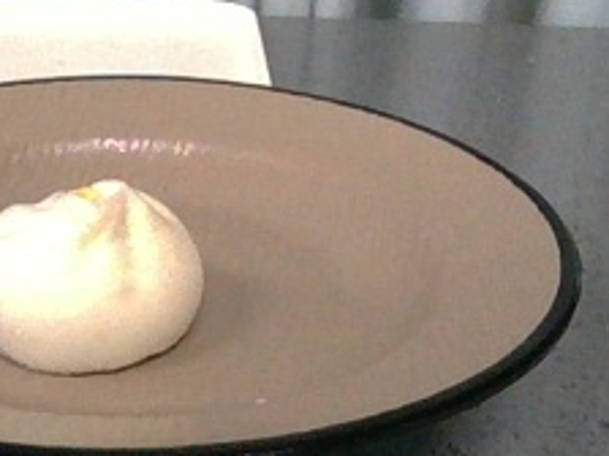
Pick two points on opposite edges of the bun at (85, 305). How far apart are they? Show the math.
Actual size ≈ 4.5 cm
Endpoints: (53, 193), (105, 373)
Size in pixels = √((105 − 53)² + (373 − 193)²) = 187 px
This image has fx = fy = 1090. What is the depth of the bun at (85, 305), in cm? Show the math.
Depth = focal length × actual size / size in pixels = 1090 × 4.5 / 187 = 26.2 cm
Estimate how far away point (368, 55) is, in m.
0.61
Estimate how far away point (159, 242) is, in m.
0.26
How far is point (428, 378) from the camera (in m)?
0.22
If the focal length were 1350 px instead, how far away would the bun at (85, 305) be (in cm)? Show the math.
Depth = focal length × actual size / size in pixels = 1350 × 4.5 / 187 = 32.5 cm
